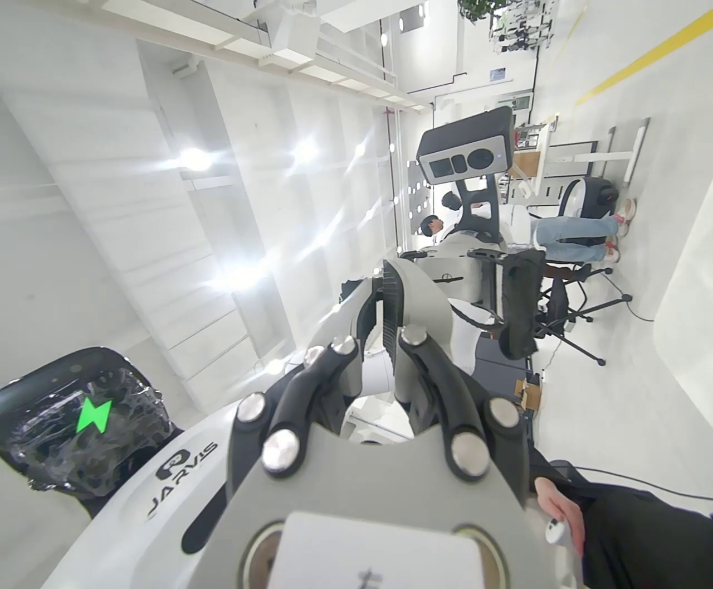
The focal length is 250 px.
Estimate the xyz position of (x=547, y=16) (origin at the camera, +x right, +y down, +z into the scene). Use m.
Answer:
(2.943, -4.486, 4.291)

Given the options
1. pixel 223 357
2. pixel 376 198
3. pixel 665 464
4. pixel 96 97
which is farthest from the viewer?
pixel 376 198

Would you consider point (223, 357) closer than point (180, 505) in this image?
No

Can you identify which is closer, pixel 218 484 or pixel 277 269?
pixel 218 484

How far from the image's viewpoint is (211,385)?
12.200 ft

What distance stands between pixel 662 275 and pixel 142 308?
4.888 meters

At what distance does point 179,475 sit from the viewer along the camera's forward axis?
0.277 m

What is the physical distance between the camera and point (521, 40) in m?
4.870

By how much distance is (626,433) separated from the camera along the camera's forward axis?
168.1cm

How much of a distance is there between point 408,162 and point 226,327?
5804mm

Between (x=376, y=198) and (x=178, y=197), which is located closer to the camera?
(x=178, y=197)

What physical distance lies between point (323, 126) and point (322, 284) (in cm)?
310.1

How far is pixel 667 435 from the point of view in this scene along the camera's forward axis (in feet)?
4.345

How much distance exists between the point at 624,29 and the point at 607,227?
74.10 inches

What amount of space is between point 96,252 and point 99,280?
0.302 m

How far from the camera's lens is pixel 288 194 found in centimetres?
434.9

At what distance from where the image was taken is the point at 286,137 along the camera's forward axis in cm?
423.7

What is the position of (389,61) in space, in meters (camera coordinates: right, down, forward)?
(0.262, -5.058, 5.857)

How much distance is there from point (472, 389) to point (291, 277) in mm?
4637

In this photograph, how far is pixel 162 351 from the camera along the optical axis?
3.261 m

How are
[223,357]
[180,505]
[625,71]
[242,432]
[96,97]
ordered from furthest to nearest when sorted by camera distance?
[223,357] → [96,97] → [625,71] → [180,505] → [242,432]

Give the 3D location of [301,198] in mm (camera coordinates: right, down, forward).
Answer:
(-1406, -1422, 4561)

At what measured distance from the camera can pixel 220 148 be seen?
3.650m
